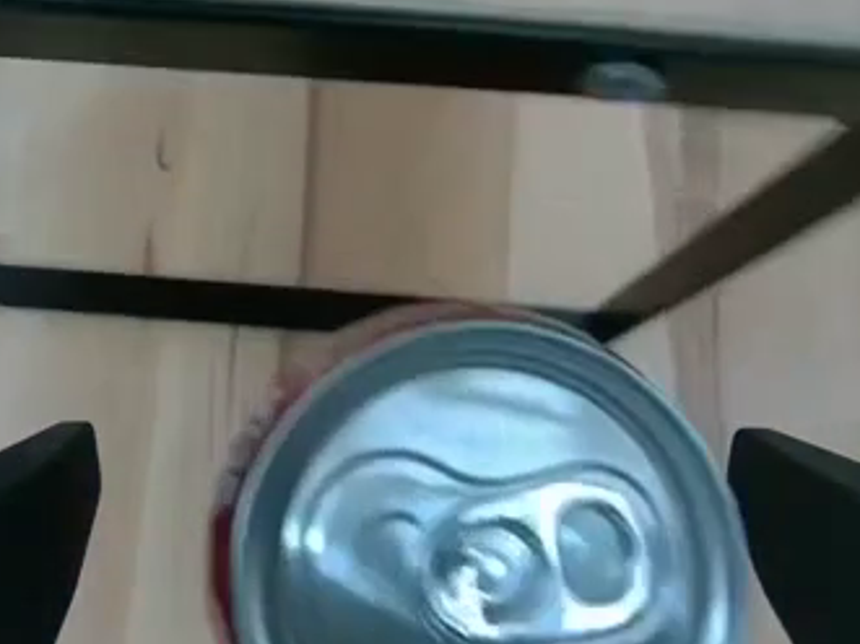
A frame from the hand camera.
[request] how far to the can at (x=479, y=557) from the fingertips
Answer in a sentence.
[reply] Distance from the claw tips to the can at (x=479, y=557) is estimated at 2.6 cm.
